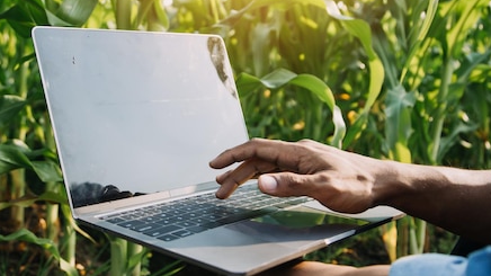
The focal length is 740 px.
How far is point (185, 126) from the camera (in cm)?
85.6
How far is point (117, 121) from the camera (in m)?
0.791
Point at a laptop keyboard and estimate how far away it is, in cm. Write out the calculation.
Location: (197, 213)
Opposite edges: (105, 220), (303, 199)
Apparent size = √((303 − 105)² + (220 − 199)²) = 199 px
True size ≈ 19.8 cm
Depth = focal length × true size ÷ apparent size = 740 × 19.8 ÷ 199 = 73.6 cm
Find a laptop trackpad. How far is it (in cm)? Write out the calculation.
Location: (301, 224)
Opposite edges: (235, 224), (368, 223)
Apparent size = √((368 − 235)² + (224 − 223)²) = 133 px
True size ≈ 12.8 cm
Depth = focal length × true size ÷ apparent size = 740 × 12.8 ÷ 133 = 71.2 cm
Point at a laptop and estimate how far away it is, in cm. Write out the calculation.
Location: (168, 152)
Opposite edges: (33, 34), (300, 257)
Apparent size = √((300 − 33)² + (257 − 34)²) = 348 px
True size ≈ 36.5 cm
Depth = focal length × true size ÷ apparent size = 740 × 36.5 ÷ 348 = 77.6 cm
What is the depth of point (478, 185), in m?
0.719
